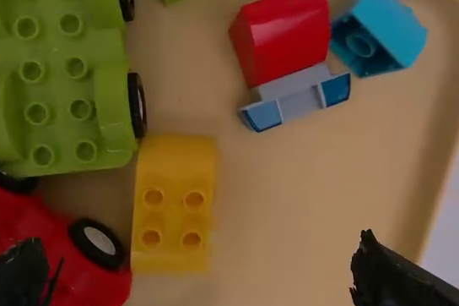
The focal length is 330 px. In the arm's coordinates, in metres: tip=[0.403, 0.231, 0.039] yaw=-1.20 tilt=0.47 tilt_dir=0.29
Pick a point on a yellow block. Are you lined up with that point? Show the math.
Yellow block: at (173, 205)
Where the gripper would land: (194, 223)
Error right in the picture: about -0.008 m
Error up in the picture: about 0.006 m
Picture right, in the arm's axes = (cos(yaw), sin(yaw)) = (cos(-1.20), sin(-1.20)) = (0.362, -0.932)
Picture up, in the arm's axes = (-sin(yaw), cos(yaw)) = (0.932, 0.362)
Move = error right * picture right + error up * picture up = -0.008 * (0.362, -0.932) + 0.006 * (0.932, 0.362) = (0.003, 0.010) m
New position = tip + move = (0.403, 0.231) + (0.003, 0.010) = (0.406, 0.241) m
Distance to move = sqrt(0.003^2 + 0.010^2) = 0.010 m
Lined up (within 0.02 m)? 0.010 < 0.02, so yes
